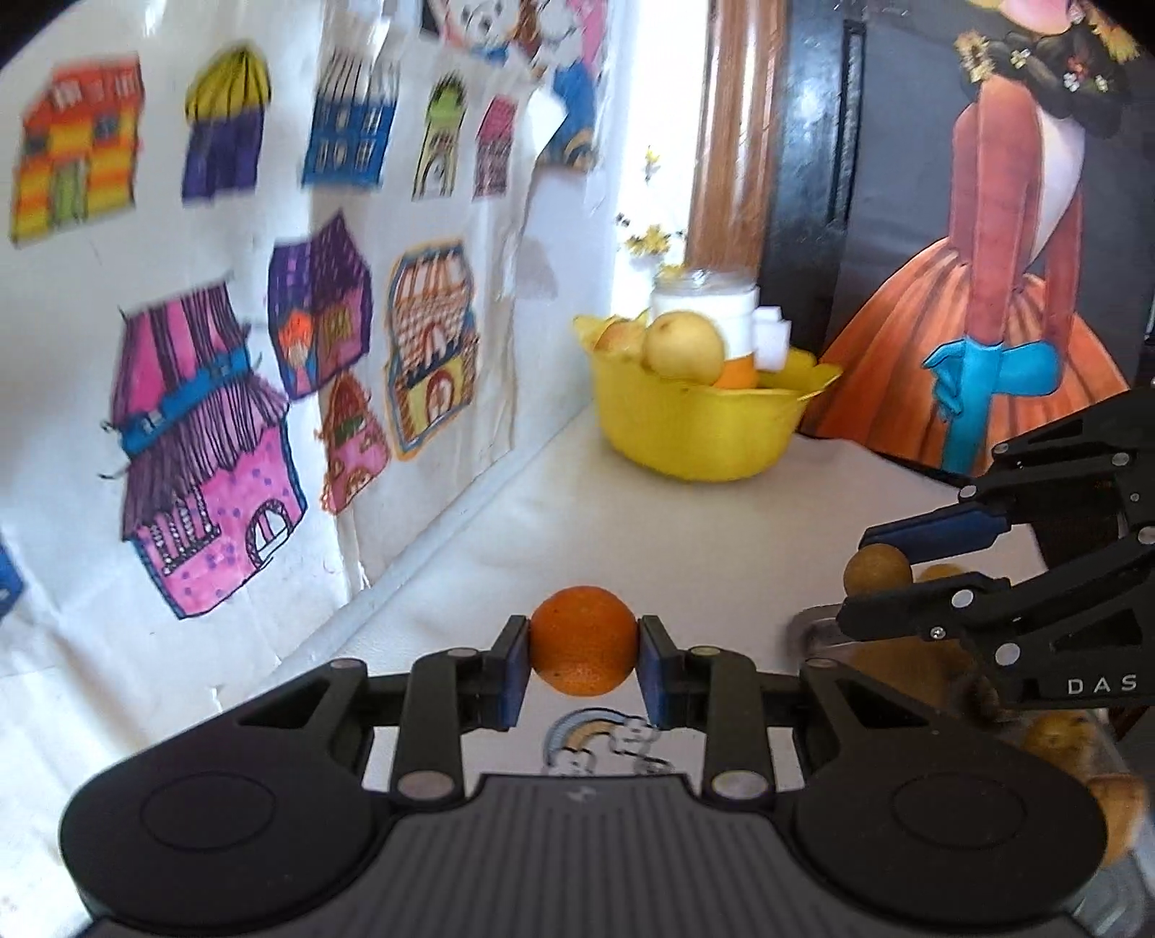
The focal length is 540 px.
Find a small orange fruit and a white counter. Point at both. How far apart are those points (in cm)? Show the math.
Small orange fruit: pixel (585, 641), depth ≈ 13.5 cm
White counter: pixel (578, 506), depth ≈ 38.0 cm
Difference across the image ≈ 3.3 cm
Depth difference = 38.0 - 13.5 = 24.5 cm
Distance = sqrt(difference across the image^2 + depth difference^2) = sqrt(3.3^2 + 24.5^2) = 24.7 cm
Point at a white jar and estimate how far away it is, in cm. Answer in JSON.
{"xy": [704, 307], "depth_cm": 35.4}
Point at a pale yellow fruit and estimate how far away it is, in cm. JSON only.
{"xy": [683, 343], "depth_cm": 32.5}
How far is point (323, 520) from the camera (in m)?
0.21
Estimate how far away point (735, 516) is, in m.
0.39
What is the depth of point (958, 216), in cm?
51.9
